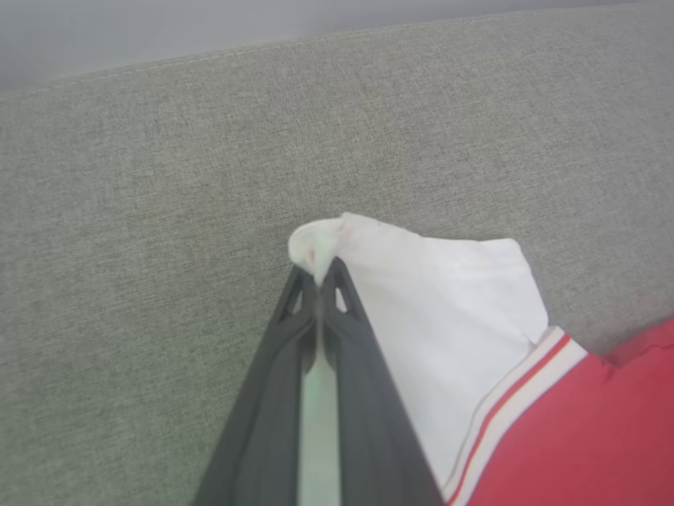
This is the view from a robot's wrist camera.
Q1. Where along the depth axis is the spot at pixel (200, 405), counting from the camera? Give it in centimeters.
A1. 14.3 cm

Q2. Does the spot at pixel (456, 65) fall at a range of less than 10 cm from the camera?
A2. no

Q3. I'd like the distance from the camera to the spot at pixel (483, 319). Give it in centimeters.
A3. 16.2 cm

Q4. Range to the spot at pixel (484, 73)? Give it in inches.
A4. 7.9 in

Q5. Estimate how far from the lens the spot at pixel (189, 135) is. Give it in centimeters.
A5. 16.3 cm

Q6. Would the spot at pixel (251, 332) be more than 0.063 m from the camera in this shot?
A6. yes

